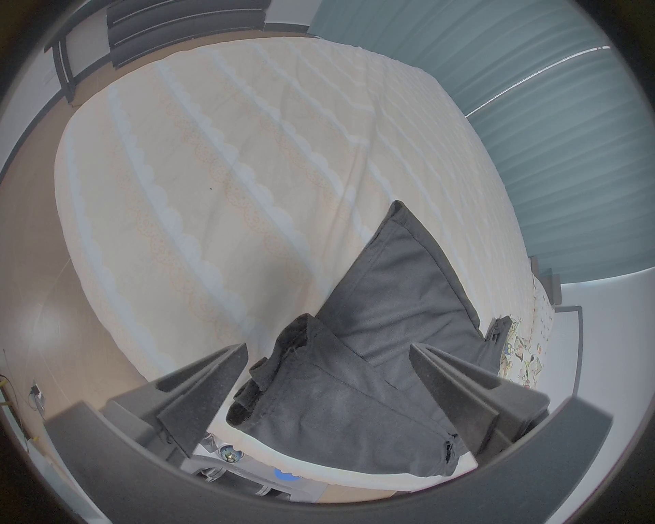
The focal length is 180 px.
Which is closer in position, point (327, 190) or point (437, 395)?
point (437, 395)

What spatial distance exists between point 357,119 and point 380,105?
4.12 inches

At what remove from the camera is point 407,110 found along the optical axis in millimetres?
304

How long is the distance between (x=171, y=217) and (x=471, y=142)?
0.941 metres

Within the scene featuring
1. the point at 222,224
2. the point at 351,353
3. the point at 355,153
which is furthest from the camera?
the point at 355,153

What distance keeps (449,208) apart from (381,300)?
0.250 meters

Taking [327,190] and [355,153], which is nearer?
[327,190]

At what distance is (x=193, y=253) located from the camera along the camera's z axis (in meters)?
0.119

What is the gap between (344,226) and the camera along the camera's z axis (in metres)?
0.177

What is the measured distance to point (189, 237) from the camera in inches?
4.69

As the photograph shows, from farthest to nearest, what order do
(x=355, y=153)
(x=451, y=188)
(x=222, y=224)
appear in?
(x=451, y=188)
(x=355, y=153)
(x=222, y=224)

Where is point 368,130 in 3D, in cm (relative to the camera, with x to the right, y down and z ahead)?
(6.2, -19.3, 21.9)

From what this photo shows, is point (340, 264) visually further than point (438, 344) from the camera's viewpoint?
No

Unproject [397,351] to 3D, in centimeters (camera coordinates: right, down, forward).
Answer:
(8.1, 10.2, 17.9)

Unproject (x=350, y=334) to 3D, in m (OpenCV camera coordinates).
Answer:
(0.023, 0.068, 0.160)

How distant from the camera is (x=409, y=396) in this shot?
0.180 m

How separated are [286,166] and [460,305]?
1.072ft

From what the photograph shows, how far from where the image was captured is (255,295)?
136 millimetres

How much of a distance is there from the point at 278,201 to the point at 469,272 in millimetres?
362

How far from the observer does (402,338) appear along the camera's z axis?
0.184 metres

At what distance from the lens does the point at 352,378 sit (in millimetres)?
149

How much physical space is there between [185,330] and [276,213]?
0.408 feet

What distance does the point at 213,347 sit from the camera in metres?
0.116
